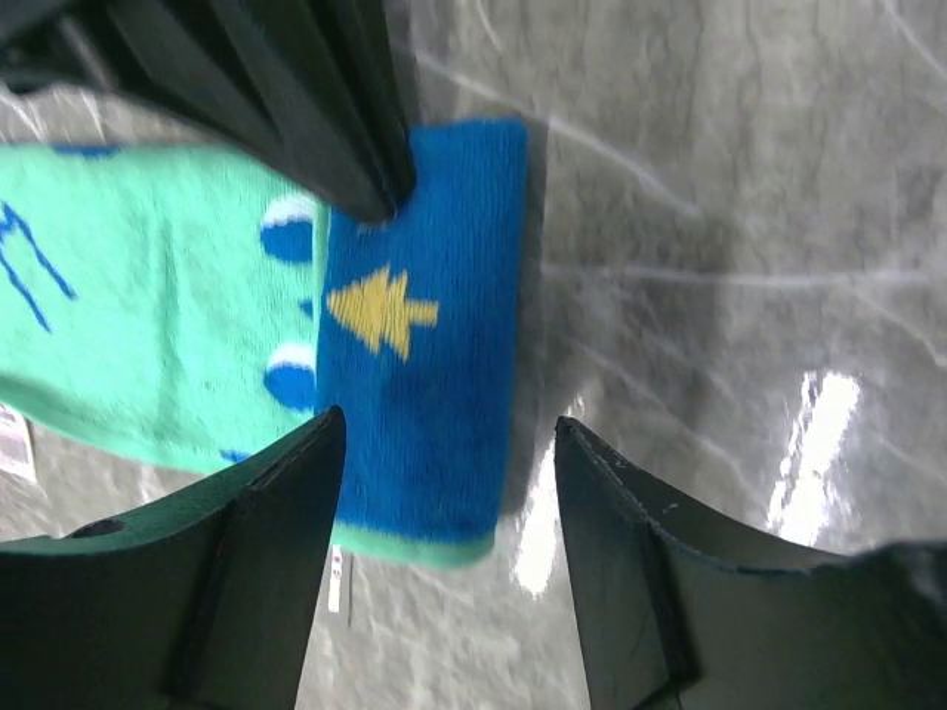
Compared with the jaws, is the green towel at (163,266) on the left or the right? Going by the photo, left.
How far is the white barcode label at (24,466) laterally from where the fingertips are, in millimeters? About 220 millimeters to the left.
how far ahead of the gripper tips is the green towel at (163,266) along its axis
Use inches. About 3.5 inches.
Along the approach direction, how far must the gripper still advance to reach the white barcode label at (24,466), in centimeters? Roughly 5.7 centimeters ahead of the tips.
